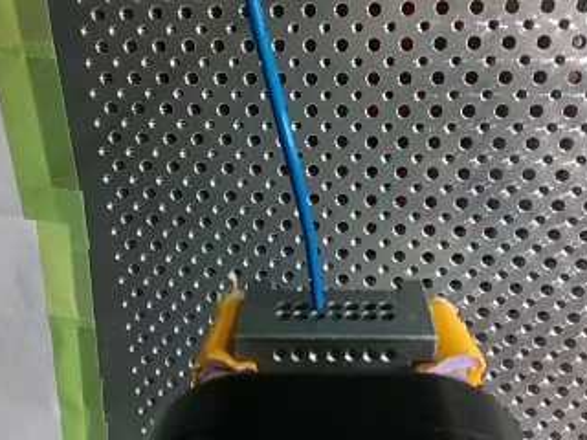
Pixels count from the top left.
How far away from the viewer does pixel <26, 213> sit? About 43.5 cm
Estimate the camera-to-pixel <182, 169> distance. About 39.7 cm
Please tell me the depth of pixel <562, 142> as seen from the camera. About 33.9 cm
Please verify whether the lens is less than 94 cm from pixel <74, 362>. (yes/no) Yes
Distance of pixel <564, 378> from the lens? About 38.8 cm
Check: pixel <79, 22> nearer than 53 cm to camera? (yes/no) Yes
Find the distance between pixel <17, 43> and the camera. About 39.3 cm
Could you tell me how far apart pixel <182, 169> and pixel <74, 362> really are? About 20.1 cm
